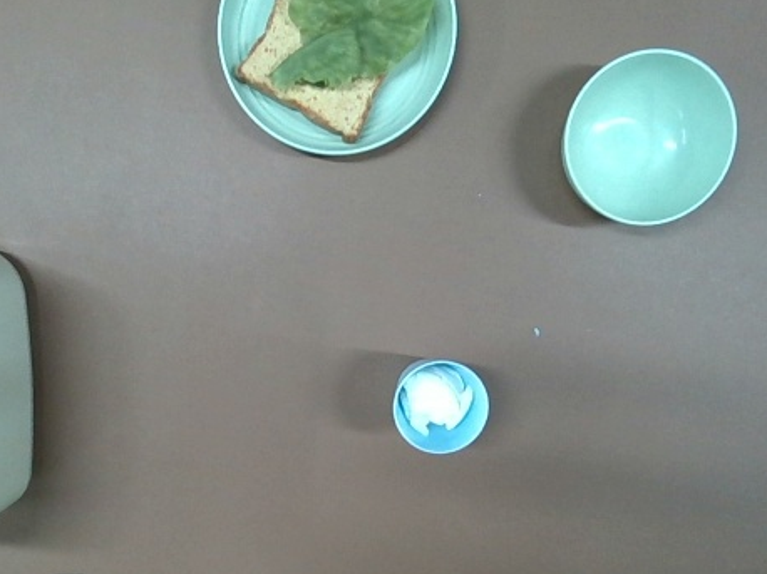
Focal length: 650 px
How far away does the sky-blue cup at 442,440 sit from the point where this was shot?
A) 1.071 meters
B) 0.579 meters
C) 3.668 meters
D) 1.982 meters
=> B)
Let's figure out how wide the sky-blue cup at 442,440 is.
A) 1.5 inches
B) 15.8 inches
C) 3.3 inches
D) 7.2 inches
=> C)
